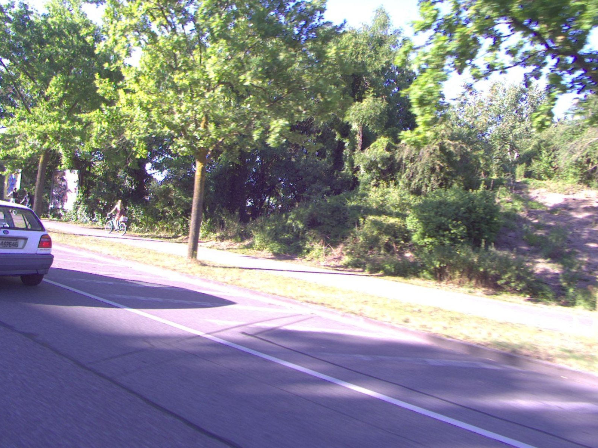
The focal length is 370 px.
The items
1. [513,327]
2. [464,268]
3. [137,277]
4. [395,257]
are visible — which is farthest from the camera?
[395,257]

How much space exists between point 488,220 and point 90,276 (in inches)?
560

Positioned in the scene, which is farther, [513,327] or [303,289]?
[303,289]

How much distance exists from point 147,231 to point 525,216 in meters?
19.0

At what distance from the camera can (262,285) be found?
9.23 metres

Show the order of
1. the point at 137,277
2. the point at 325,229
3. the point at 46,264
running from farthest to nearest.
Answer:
the point at 325,229, the point at 137,277, the point at 46,264

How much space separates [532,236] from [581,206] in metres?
4.20

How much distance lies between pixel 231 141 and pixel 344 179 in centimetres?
1148

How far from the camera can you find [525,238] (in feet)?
50.2

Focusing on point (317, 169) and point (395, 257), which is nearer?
point (395, 257)

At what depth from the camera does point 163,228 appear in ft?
67.0

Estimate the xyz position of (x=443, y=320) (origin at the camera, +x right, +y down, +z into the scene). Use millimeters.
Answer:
(3028, 1951, 7754)

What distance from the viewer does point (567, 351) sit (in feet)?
19.9

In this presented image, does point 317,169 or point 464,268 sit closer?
point 464,268

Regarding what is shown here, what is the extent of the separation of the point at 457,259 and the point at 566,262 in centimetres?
386

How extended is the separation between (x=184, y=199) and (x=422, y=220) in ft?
39.4

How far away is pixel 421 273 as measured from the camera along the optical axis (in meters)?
13.3

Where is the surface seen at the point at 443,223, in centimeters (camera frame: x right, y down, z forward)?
(548, -3, 1417)

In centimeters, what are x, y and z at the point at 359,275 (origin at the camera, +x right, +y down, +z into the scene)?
(213, 177, 1310)

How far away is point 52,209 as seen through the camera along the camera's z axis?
2829cm

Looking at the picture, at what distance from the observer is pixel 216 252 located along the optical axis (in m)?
15.6

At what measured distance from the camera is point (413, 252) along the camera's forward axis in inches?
597

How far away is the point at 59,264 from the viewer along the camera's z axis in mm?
5908
